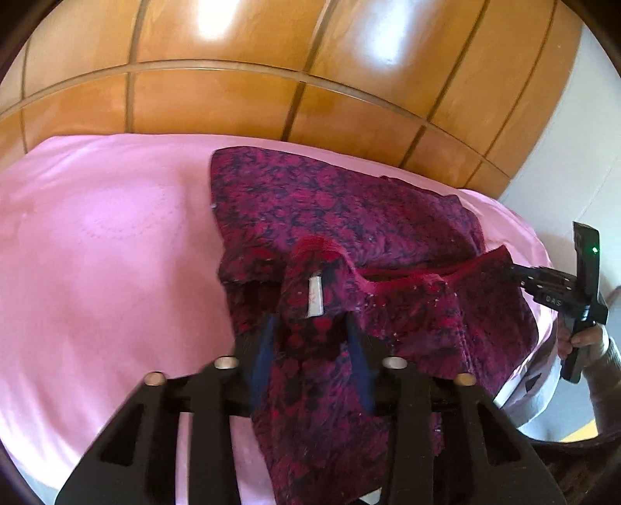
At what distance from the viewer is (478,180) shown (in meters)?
0.78

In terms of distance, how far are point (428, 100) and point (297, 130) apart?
37.9cm

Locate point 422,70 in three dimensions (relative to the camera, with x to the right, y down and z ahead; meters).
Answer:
(0.287, -0.473, 0.419)

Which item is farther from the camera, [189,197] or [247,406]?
[189,197]

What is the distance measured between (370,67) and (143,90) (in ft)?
1.68

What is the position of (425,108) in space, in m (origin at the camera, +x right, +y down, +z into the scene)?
(0.320, -0.412, 0.516)

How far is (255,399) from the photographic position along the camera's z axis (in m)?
0.07

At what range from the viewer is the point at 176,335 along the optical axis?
0.17 metres

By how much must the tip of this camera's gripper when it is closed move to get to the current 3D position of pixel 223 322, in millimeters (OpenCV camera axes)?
(-78, 25, 67)

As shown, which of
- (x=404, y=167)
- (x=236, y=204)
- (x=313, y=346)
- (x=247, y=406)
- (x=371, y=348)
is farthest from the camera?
(x=404, y=167)

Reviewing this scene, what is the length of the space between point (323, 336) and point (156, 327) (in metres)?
0.15

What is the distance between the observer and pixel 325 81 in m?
0.43

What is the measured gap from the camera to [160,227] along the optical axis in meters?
0.23

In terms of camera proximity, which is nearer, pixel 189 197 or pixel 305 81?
pixel 189 197

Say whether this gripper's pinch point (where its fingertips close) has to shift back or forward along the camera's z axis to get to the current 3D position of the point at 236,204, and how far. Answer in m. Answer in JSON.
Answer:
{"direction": "forward", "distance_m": 0.082}

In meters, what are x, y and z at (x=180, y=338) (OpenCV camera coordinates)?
(-0.112, 0.071, 0.173)

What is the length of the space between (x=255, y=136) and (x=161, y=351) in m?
0.49

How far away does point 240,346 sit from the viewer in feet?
0.28

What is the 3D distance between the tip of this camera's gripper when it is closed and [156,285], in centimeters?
16.0

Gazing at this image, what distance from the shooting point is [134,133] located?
1.238ft

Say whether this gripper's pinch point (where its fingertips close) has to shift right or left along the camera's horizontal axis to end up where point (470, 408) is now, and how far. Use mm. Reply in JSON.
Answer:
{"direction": "right", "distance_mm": 49}

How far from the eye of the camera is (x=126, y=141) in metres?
0.32

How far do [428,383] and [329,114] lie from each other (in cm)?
58.0

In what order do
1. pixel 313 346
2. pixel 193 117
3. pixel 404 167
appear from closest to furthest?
pixel 313 346 → pixel 193 117 → pixel 404 167

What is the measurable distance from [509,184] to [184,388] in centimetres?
136.5

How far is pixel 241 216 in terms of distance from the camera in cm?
20.5
